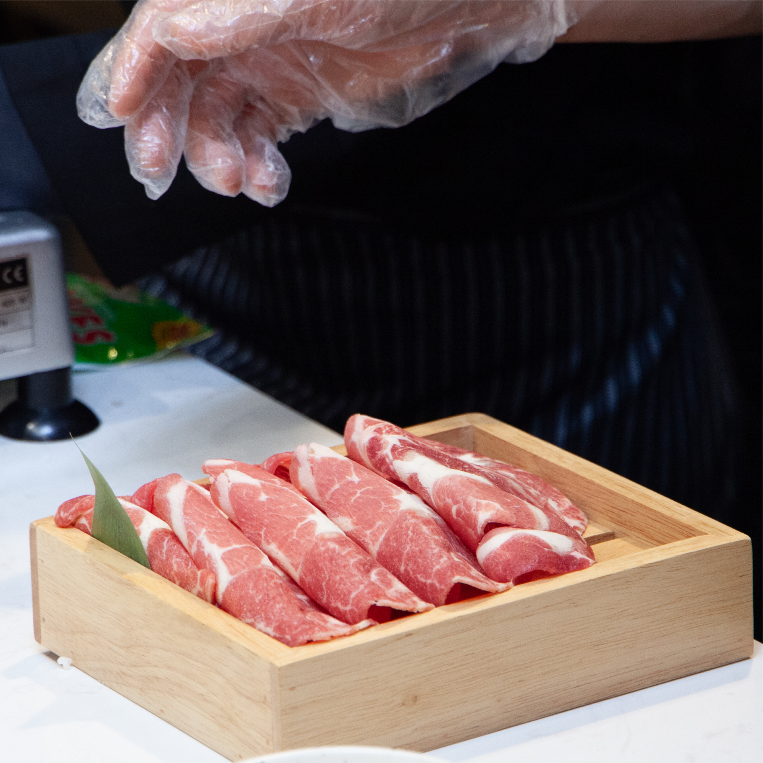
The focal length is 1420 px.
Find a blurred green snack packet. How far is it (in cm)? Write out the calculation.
Position in the image: (124, 325)
Edges: (69, 314), (210, 335)
Span in pixels = sqrt((210 - 69)**2 + (335 - 314)**2) = 143 px
Actual span ~ 11.7 cm
Depth = focal length * actual span / span in pixels = 1420 * 11.7 / 143 = 116.2 cm
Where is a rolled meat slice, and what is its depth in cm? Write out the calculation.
Position in the image: (307, 545)
Edges: (204, 463), (424, 610)
Span in pixels = sqrt((424 - 204)**2 + (610 - 463)**2) = 265 px
Actual span ~ 12.6 cm
Depth = focal length * actual span / span in pixels = 1420 * 12.6 / 265 = 67.5 cm
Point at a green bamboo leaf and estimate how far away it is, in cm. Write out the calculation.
Position in the image: (113, 519)
Edges: (75, 443), (150, 568)
Span in pixels = sqrt((150 - 75)**2 + (568 - 443)**2) = 146 px
Actual span ~ 7.0 cm
Depth = focal length * actual span / span in pixels = 1420 * 7.0 / 146 = 68.1 cm
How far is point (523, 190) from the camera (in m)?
1.172
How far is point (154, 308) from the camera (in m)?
1.193
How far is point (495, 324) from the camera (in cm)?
123.1
